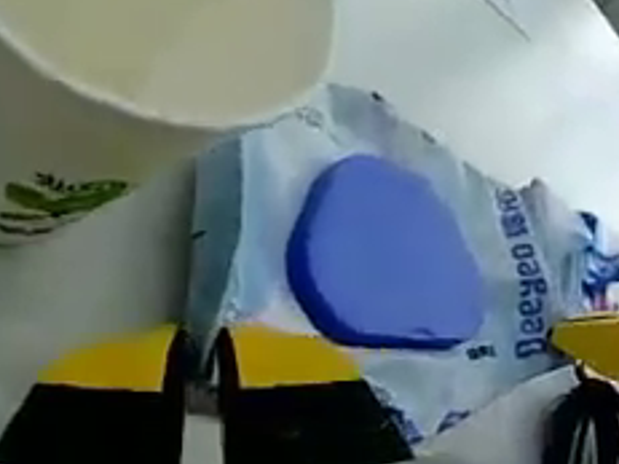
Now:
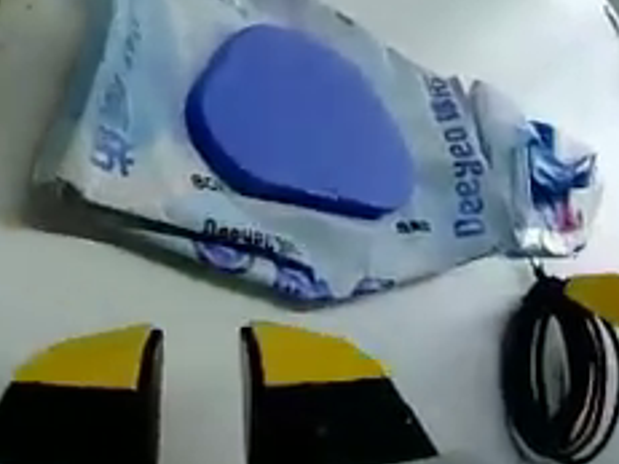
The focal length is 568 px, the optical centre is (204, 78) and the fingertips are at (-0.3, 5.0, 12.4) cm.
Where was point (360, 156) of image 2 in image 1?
[438, 287]
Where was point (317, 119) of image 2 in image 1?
[403, 253]
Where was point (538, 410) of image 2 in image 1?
out of view
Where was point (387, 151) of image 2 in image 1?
[461, 277]
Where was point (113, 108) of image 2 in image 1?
[225, 277]
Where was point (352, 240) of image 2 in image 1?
[433, 375]
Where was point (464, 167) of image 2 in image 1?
[529, 285]
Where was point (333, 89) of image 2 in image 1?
[417, 218]
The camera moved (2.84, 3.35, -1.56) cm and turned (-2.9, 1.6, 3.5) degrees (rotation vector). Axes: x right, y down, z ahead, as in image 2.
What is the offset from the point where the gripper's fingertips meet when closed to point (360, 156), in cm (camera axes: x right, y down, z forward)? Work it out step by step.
Match in image 1: (438, 287)
Lens distortion: too large to triangulate
Depth ≈ 21.6 cm
Right of the camera ≈ 6.1 cm
Down from the camera ≈ 3.1 cm
Offset = (right, down, depth) - fingertips = (6.1, 3.1, 21.6) - (-0.3, 5.0, 12.4) = (6.4, -1.9, 9.2) cm
Is that point where the fingertips would close? no
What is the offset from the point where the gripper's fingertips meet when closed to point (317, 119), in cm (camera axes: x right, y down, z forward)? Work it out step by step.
Match in image 1: (403, 253)
Lens distortion: too large to triangulate
Depth ≈ 21.1 cm
Right of the camera = (x - centre x) × depth / focal length = (317 - 204) × 21.1 / 568 = 4.2 cm
Down from the camera = (y - centre y) × depth / focal length = (119 - 78) × 21.1 / 568 = 1.5 cm
Offset = (right, down, depth) - fingertips = (4.2, 1.5, 21.1) - (-0.3, 5.0, 12.4) = (4.5, -3.5, 8.7) cm
Is that point where the fingertips would close? no
